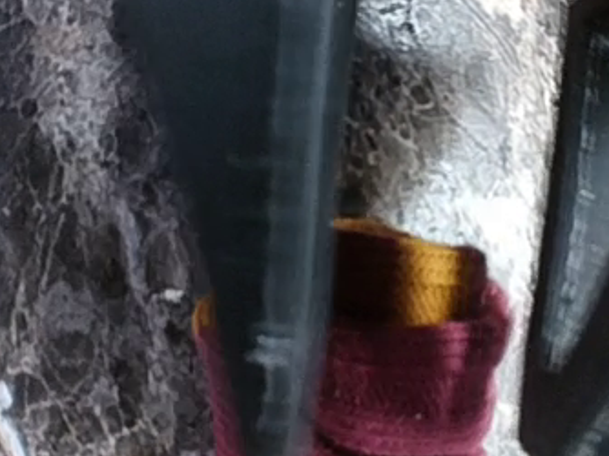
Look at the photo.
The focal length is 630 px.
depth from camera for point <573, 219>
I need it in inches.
3 in or so.
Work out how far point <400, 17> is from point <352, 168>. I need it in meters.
Best guess: 0.03 m.
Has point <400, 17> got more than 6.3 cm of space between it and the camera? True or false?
True.
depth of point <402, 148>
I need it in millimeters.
121 mm from the camera.
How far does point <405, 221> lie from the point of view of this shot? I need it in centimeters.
12 cm, roughly.
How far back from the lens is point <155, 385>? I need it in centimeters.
Approximately 11 cm.
